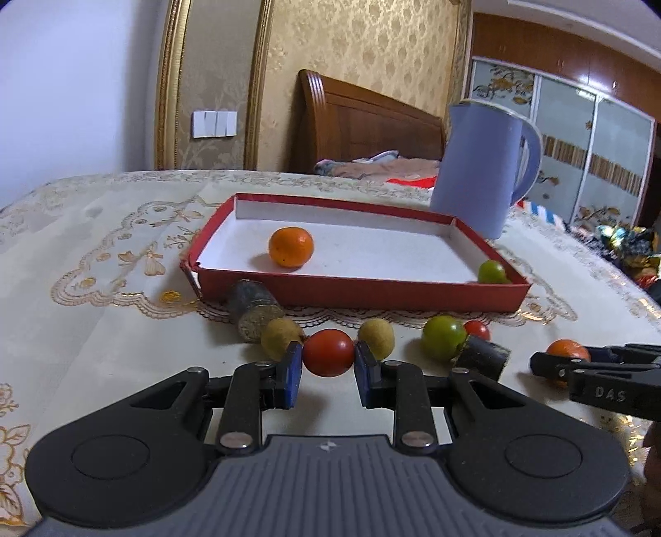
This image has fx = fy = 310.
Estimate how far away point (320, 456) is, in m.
0.056
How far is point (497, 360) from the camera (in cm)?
17.5
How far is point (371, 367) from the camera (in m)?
0.112
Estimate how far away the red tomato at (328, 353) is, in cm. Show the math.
Real size ≈ 2.4 cm
Opposite edges: (328, 329), (328, 377)
Size in pixels = 377 − 329 = 48 px
Distance = focal length × real size / size in pixels = 310 × 2.4 / 48 = 15.5 cm
